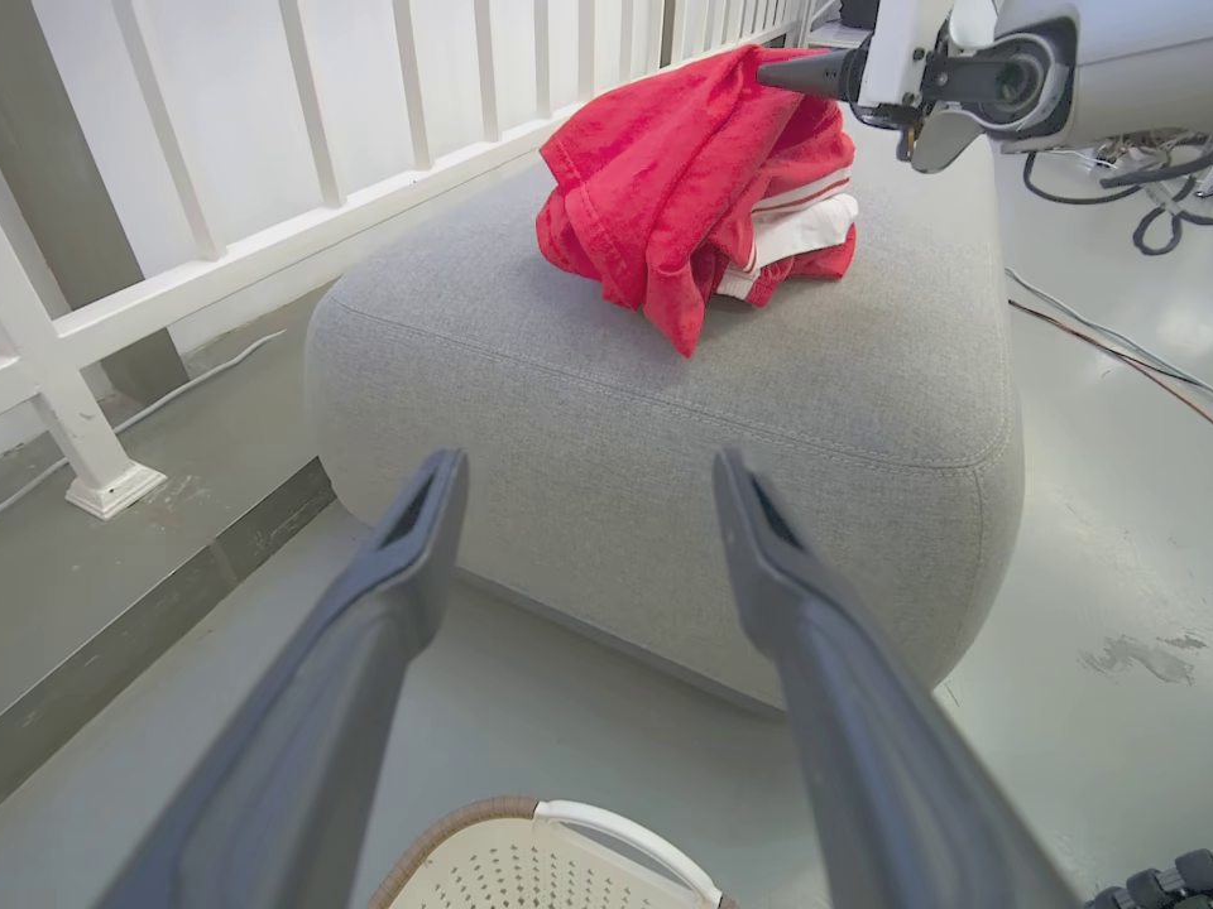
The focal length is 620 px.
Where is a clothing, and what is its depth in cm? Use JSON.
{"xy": [671, 178], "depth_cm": 34.7}
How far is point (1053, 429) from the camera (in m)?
0.89
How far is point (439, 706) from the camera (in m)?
0.55
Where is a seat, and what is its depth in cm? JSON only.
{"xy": [646, 380], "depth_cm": 38.3}
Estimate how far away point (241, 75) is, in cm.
84.8
